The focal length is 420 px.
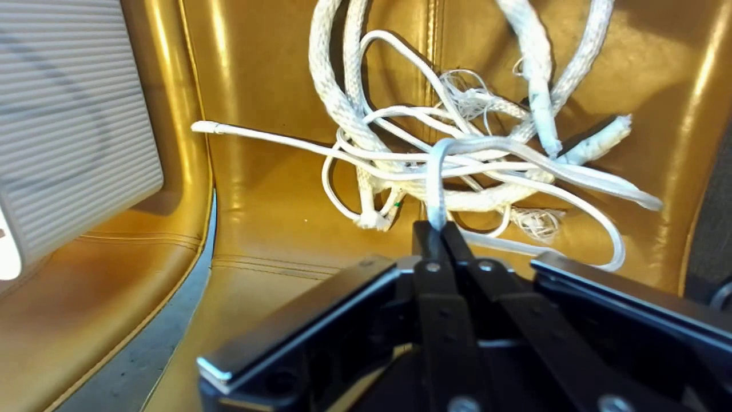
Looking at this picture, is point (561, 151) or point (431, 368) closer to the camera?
point (431, 368)

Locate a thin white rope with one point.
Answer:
[436, 189]

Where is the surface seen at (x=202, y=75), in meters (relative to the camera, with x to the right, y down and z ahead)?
(-0.149, -0.120, 0.385)

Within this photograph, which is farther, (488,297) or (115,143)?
(115,143)

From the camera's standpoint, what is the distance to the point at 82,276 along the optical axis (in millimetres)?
421

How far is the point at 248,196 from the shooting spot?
0.420m

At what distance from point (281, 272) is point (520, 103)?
0.267m

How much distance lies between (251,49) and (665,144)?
34.1 centimetres

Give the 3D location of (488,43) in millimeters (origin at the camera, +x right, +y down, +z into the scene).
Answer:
(95, -125, 324)

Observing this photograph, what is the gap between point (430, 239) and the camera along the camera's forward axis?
0.502 ft

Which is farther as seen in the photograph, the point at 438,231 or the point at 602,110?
the point at 602,110

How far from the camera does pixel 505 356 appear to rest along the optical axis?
3.64 inches

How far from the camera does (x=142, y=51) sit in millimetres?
385

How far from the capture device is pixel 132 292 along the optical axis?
0.380 meters

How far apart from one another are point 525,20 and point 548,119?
0.245ft

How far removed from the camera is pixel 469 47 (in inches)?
12.93

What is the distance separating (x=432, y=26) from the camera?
0.329 m

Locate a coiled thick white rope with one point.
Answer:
(323, 75)

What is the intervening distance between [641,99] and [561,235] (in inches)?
4.70
